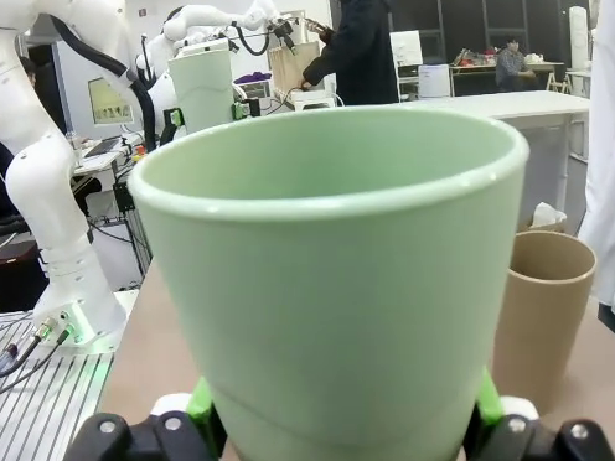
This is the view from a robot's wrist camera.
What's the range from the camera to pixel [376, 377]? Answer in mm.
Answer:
About 65 millimetres
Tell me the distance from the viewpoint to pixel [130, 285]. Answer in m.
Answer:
About 2.482 metres
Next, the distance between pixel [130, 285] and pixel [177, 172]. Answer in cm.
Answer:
About 261.5 centimetres
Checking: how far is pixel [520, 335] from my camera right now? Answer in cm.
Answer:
About 31.8 centimetres
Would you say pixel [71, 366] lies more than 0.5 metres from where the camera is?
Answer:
Yes
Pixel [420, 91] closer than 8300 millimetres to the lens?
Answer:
Yes
